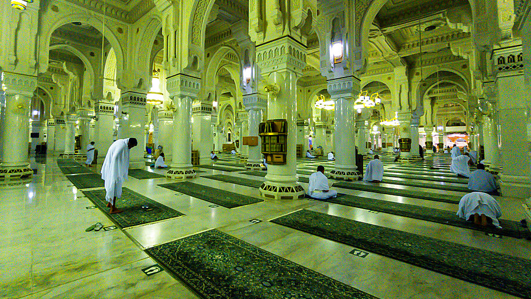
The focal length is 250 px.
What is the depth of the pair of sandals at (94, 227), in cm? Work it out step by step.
Edge pixels: (85, 231), (101, 223)
Real size ~ 20.9 cm
Size in pixels = sqrt((101 - 85)**2 + (231 - 223)**2) = 18 px
Distance = focal length * real size / size in pixels = 250 * 20.9 / 18 = 290.3 cm
